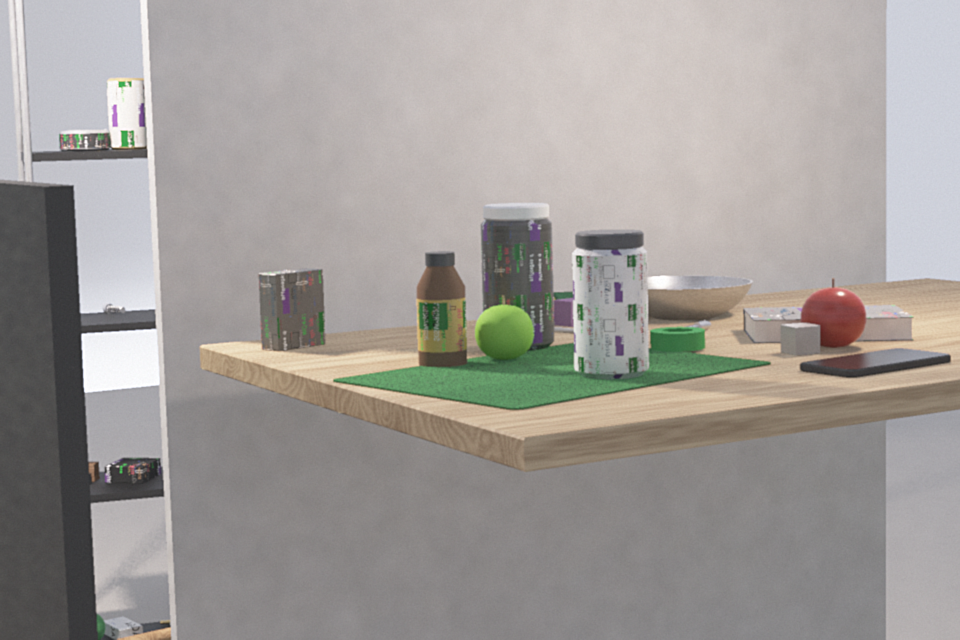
For the box at (292, 309) versus the jar at (610, 304), closer to the camera is the jar.
Between the spot at pixel (797, 301) and the phone at (875, 362), the one more in the foreground is the phone at (875, 362).
Relative to the camera, the spot at pixel (957, 551) is deeper than the spot at pixel (545, 219) by 1.8m.
The spot at pixel (382, 321) has a depth from the camera of 2.2m.
The spot at pixel (779, 312) sits 1.9m from the camera.
The depth of the spot at pixel (475, 230) is 2.3m.
The spot at pixel (666, 62) lies at roughly 2.4m from the camera.
The distance of the box at (292, 309) from the phone at (875, 362) is about 0.6m.
